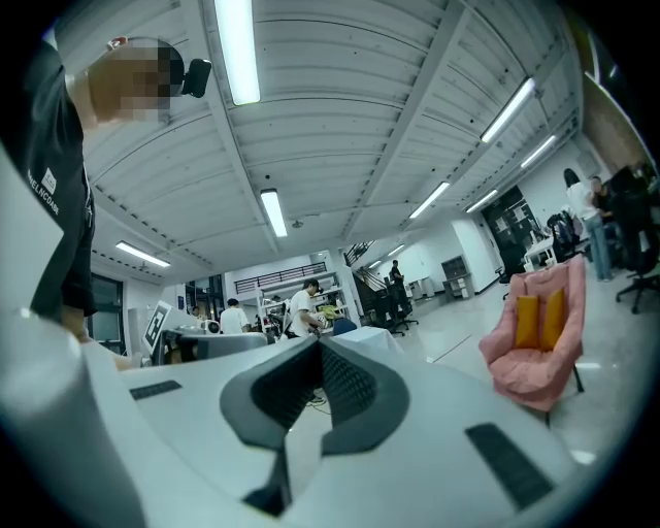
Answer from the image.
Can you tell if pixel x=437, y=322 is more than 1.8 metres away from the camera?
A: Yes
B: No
A

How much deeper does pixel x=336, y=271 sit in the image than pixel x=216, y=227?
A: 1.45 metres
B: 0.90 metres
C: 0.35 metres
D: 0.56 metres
A

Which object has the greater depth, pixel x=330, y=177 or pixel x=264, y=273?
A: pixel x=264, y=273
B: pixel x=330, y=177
A

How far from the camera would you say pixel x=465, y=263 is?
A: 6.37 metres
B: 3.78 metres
B

